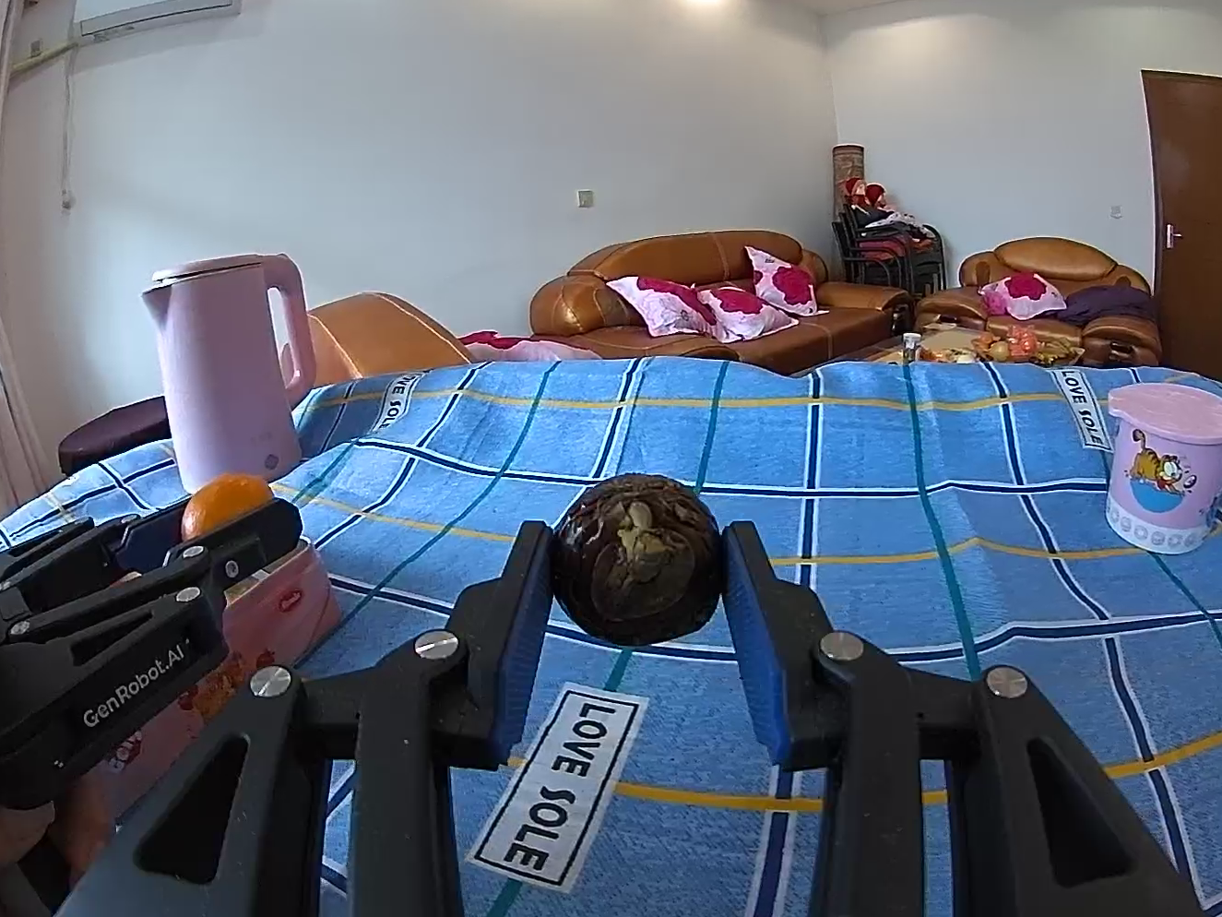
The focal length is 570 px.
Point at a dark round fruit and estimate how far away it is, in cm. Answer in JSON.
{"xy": [638, 560], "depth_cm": 10.4}
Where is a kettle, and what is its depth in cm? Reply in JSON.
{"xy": [229, 401], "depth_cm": 41.6}
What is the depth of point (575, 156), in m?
2.729
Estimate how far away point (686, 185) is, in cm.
321.1
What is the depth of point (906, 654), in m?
0.207
